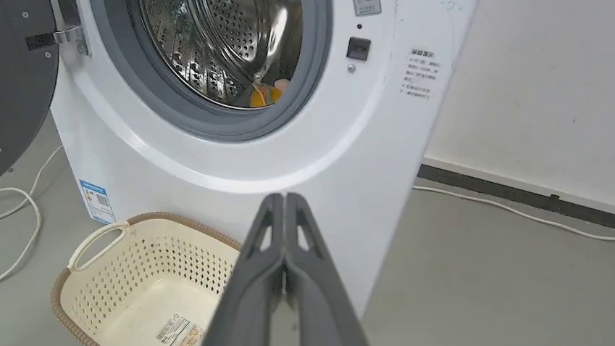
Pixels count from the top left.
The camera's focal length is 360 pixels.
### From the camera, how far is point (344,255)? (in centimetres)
Somewhere near 53.5 centimetres.

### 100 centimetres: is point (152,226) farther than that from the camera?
No.

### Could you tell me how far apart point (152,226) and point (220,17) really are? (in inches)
Approximately 19.7 inches.

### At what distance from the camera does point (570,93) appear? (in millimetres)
Somewhere near 813 millimetres.

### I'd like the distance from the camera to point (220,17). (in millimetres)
About 806 millimetres.

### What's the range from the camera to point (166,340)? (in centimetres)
Point (166,340) sits about 57.4 centimetres away.

